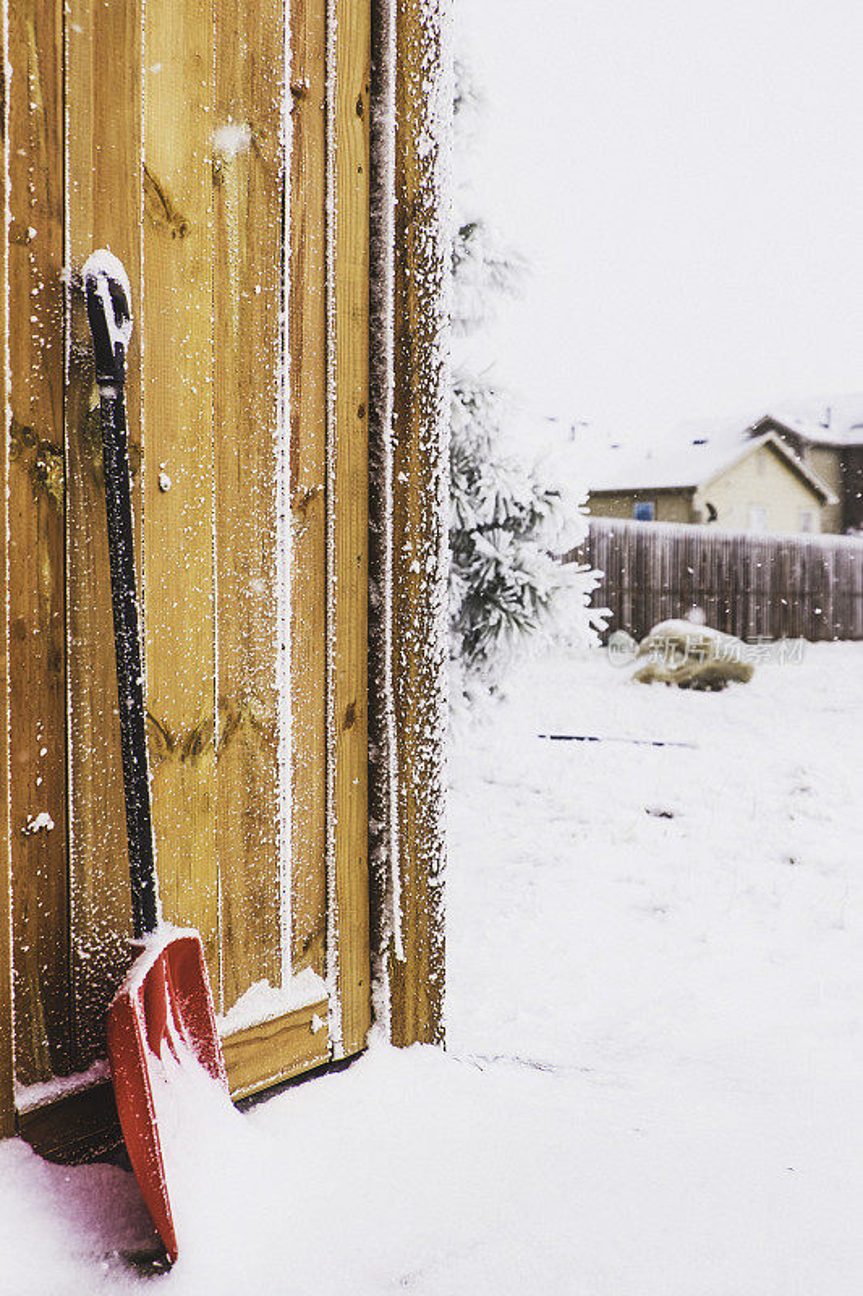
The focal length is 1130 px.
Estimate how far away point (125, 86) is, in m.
1.474
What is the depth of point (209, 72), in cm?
156.8
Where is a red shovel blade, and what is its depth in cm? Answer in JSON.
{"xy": [141, 1050], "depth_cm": 136.0}
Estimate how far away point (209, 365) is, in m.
1.581
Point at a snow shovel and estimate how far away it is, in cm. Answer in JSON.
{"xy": [165, 956], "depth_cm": 148.0}
